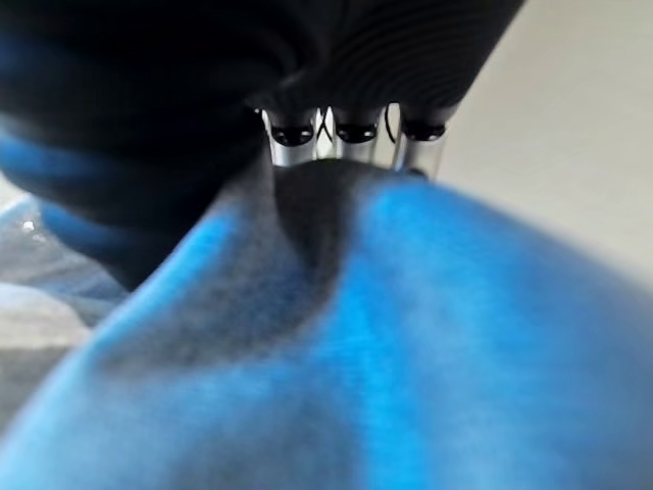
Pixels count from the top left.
Where along the depth axis is the spot at pixel (362, 81), counting from the camera?
a) 0.052 metres
b) 0.037 metres
c) 0.074 metres
d) 0.105 metres
-> c) 0.074 metres
Assess if the spot at pixel (156, 337) is at a larger distance from the camera than the spot at pixel (49, 350).
a) No
b) Yes
-> a) No
Based on this photo, what's the distance between the spot at pixel (232, 281) and the spot at pixel (362, 81)?
a) 0.093 metres
b) 0.054 metres
-> b) 0.054 metres
need distance the spot at pixel (129, 157) to the spot at pixel (438, 201)
a) 0.143 metres
b) 0.014 metres
c) 0.030 metres
d) 0.066 metres
-> d) 0.066 metres
how far the spot at pixel (49, 350) from the spot at pixel (471, 54)
a) 0.317 metres
b) 0.080 metres
c) 0.159 metres
-> c) 0.159 metres
Tell me the distance between the camera and the spot at pixel (471, 54).
a) 0.020 metres
b) 0.038 metres
c) 0.069 metres
d) 0.011 metres
-> c) 0.069 metres
